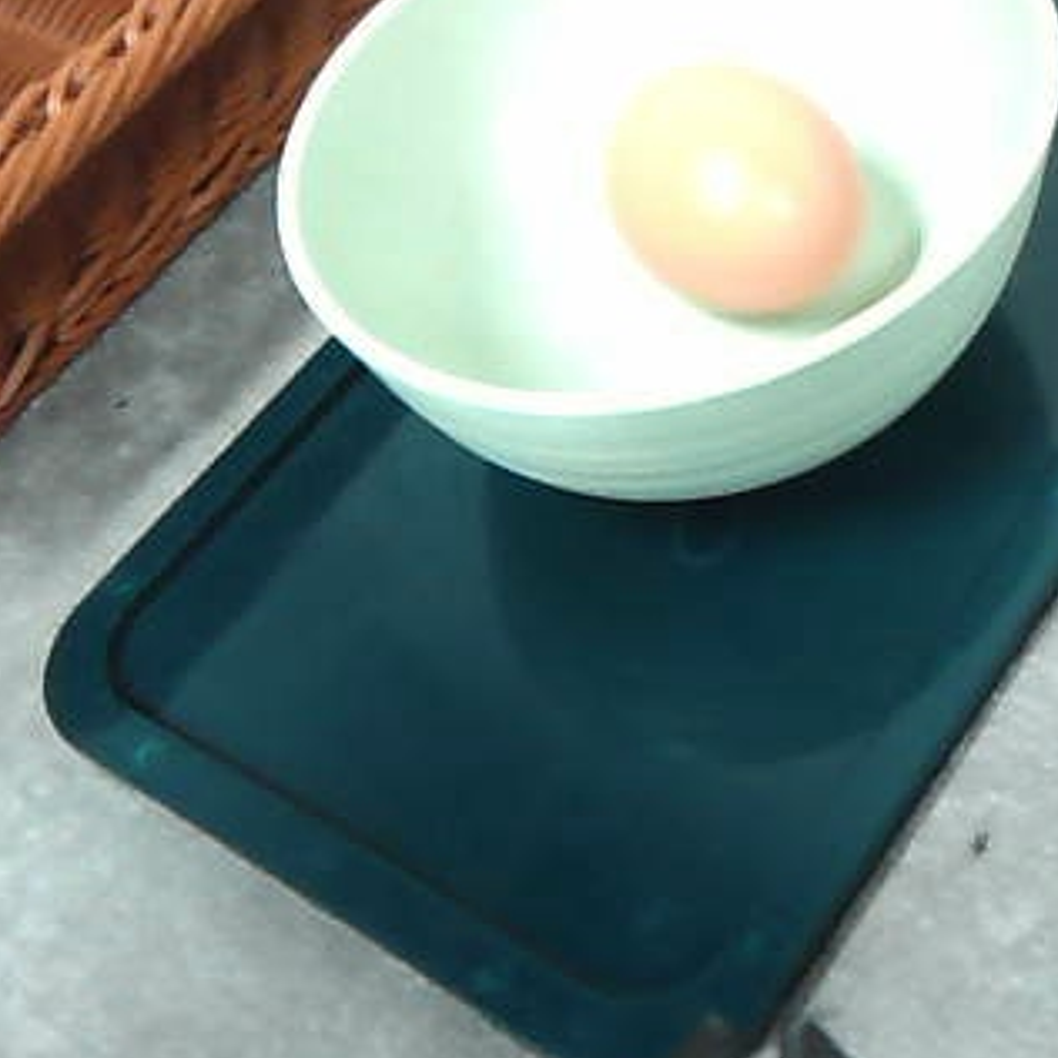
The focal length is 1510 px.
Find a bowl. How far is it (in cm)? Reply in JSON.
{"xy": [443, 222], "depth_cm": 28.6}
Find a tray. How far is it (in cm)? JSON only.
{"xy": [584, 751], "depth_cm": 26.3}
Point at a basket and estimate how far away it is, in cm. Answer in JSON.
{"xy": [132, 48], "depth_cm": 28.8}
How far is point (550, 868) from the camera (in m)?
0.252
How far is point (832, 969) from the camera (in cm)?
24.0
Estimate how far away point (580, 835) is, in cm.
25.4
